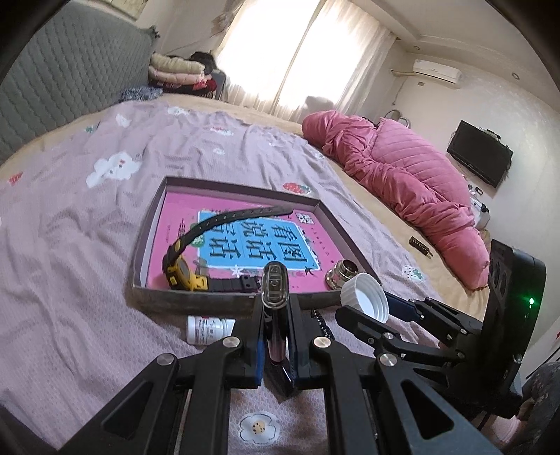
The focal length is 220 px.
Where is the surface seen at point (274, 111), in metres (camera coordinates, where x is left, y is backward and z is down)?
(0.043, -2.428, -1.748)

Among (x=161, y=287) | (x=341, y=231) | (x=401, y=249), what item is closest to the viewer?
(x=161, y=287)

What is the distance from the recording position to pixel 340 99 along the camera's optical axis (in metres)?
2.504

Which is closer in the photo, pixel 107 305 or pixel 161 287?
pixel 107 305

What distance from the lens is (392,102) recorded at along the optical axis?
2.472 m

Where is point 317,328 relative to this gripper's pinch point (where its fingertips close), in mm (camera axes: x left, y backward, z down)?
(-18, 42, 2)

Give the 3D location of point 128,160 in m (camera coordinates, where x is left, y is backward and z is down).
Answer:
(0.314, -0.348, -0.179)

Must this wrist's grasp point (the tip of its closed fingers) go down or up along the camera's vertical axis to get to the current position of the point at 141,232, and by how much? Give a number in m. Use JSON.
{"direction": "up", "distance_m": 0.048}

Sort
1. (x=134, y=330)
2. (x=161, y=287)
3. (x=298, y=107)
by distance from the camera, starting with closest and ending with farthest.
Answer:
(x=134, y=330) → (x=161, y=287) → (x=298, y=107)

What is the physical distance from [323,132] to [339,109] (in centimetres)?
222.5

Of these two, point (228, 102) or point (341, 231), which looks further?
point (228, 102)

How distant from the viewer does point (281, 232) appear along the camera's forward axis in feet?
1.126

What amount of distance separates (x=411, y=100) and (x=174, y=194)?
3438mm

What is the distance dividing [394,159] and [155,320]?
1073mm

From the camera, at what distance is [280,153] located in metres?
0.694

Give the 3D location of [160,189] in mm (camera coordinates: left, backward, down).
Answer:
(173, -276, -82)

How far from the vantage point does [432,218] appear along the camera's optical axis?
65.5 centimetres

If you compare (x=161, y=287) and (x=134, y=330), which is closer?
(x=134, y=330)

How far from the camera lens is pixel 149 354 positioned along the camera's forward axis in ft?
0.460

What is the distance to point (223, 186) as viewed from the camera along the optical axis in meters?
0.350

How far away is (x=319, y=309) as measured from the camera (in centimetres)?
25.3

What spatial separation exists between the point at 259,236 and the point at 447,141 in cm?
272.3

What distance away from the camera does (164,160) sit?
0.405 meters

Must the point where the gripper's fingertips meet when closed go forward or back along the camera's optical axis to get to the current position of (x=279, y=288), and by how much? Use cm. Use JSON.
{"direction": "back", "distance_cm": 4.6}

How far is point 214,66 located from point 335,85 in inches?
65.35

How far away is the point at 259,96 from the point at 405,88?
2247 millimetres

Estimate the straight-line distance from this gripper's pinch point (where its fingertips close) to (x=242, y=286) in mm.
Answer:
106
